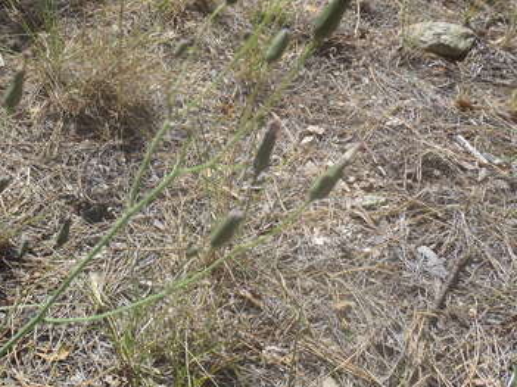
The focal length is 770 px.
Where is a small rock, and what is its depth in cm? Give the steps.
Position in the image: (441, 38)
Edge pixels: (405, 34), (472, 43)
Size in pixels = √((472 − 405)² + (43 − 34)²) = 68 px
Real size ≈ 10.8 cm
Depth = focal length × real size ÷ size in pixels = 770 × 10.8 ÷ 68 = 122.3 cm
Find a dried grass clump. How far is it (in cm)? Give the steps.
Position in the image: (106, 84)
Edge pixels: (40, 68), (156, 96)
Size in pixels = √((156 − 40)² + (96 − 68)²) = 119 px
Real size ≈ 16.4 cm
Depth = focal length × real size ÷ size in pixels = 770 × 16.4 ÷ 119 = 106.1 cm
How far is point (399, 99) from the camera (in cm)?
115.5
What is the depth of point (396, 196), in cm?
100.4
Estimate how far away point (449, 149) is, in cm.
107.5
